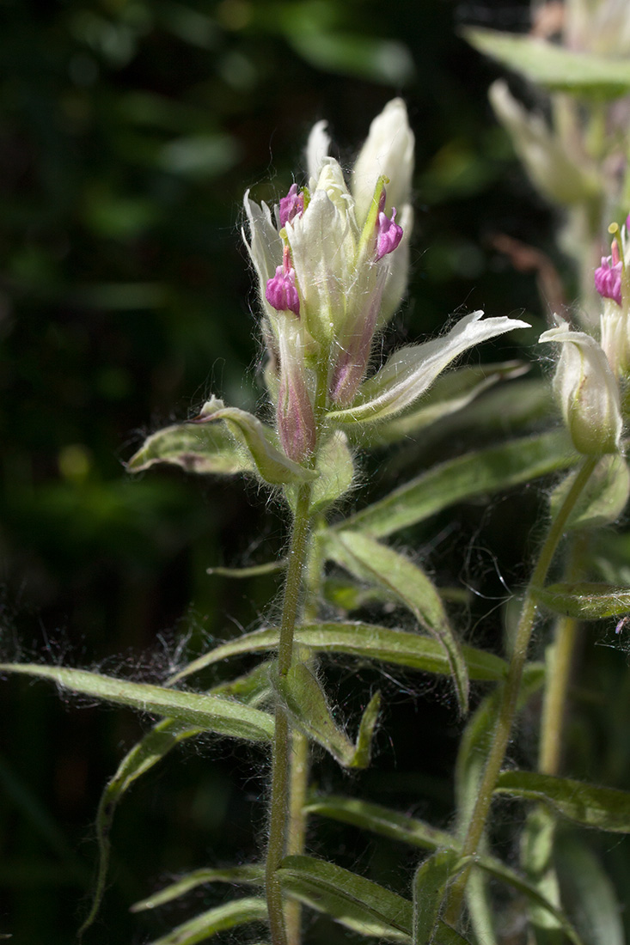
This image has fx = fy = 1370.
Input: In three-dimensional space, how far apart are the narrow flower tube at pixel (586, 393) and the pink flower at pixel (284, 287)? No need to be exact.
Output: 4 centimeters
Input: Could you tell me how long the leaf with hairy edge at pixel (360, 649) is in the real world? No need to be exact.
Output: 4 centimeters
Input: Depth estimate for the narrow flower tube at pixel (586, 393), please. No need to be exact.
Output: 18 centimeters
